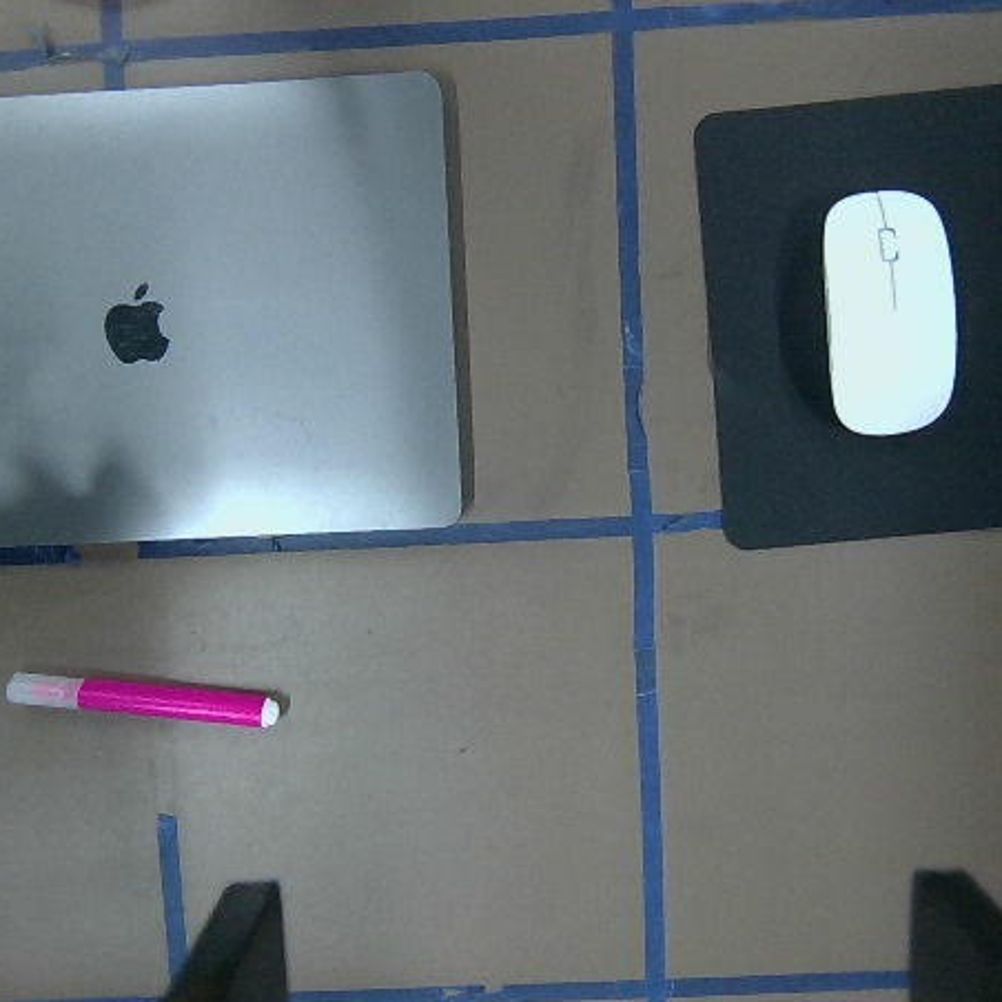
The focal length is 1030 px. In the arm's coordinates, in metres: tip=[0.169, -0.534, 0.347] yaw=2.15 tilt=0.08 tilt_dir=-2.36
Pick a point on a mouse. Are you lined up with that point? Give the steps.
Mouse: pixel (892, 311)
Going straight down, the gripper lands at: (556, 630)
Error right in the image: about 0.154 m
Error up in the image: about 0.146 m
Image right, in the arm's axes = (cos(yaw), sin(yaw)) = (cos(2.15), sin(2.15)) = (-0.547, 0.837)
Image up, in the arm's axes = (-sin(yaw), cos(yaw)) = (-0.837, -0.547)
Move = error right * image right + error up * image up = 0.154 * (-0.547, 0.837) + 0.146 * (-0.837, -0.547) = (-0.206, 0.049) m
New position = tip + move = (0.169, -0.534) + (-0.206, 0.049) = (-0.037, -0.485) m
Length of the move = sqrt((-0.206)^2 + 0.049^2) = 0.212 m
Lined up (within 0.02 m)? 0.212 >= 0.02, so no
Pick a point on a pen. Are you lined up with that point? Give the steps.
Pen: pixel (94, 694)
Going straight down, the gripper lands at: (556, 630)
Error right in the image: about -0.225 m
Error up in the image: about -0.026 m
Image right, in the arm's axes = (cos(yaw), sin(yaw)) = (cos(2.15), sin(2.15)) = (-0.547, 0.837)
Image up, in the arm's axes = (-sin(yaw), cos(yaw)) = (-0.837, -0.547)
Move = error right * image right + error up * image up = -0.225 * (-0.547, 0.837) + (-0.026) * (-0.837, -0.547) = (0.145, -0.174) m
New position = tip + move = (0.169, -0.534) + (0.145, -0.174) = (0.314, -0.708) m
Length of the move = sqrt(0.145^2 + (-0.174)^2) = 0.226 m
Lined up (within 0.02 m)? 0.226 >= 0.02, so no
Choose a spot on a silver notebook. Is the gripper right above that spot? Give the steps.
Silver notebook: pixel (123, 315)
Going straight down, the gripper lands at: (556, 630)
Error right in the image: about -0.203 m
Error up in the image: about 0.154 m
Image right, in the arm's axes = (cos(yaw), sin(yaw)) = (cos(2.15), sin(2.15)) = (-0.547, 0.837)
Image up, in the arm's axes = (-sin(yaw), cos(yaw)) = (-0.837, -0.547)
Move = error right * image right + error up * image up = -0.203 * (-0.547, 0.837) + 0.154 * (-0.837, -0.547) = (-0.018, -0.254) m
New position = tip + move = (0.169, -0.534) + (-0.018, -0.254) = (0.151, -0.788) m
Length of the move = sqrt((-0.018)^2 + (-0.254)^2) = 0.255 m
Lined up (within 0.02 m)? 0.255 >= 0.02, so no
